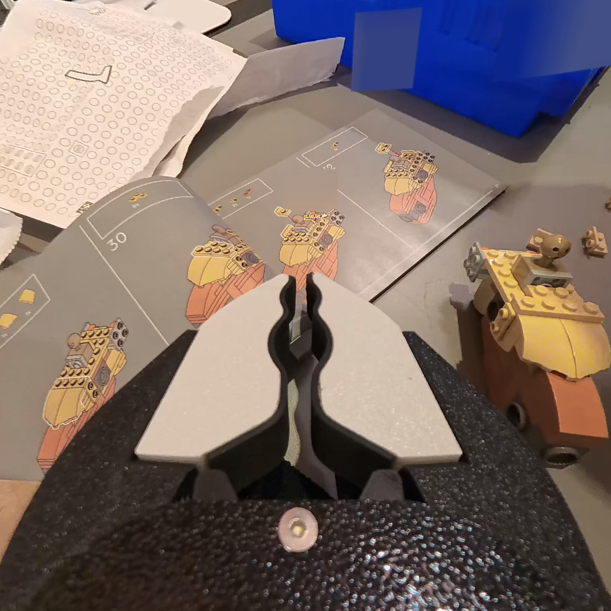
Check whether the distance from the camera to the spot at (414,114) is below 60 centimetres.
yes
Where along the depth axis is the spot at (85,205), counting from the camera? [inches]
8.1 inches
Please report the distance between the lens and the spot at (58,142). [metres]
0.218 metres
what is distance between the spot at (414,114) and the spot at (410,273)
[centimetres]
16.5 centimetres
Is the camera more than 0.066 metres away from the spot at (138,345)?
yes
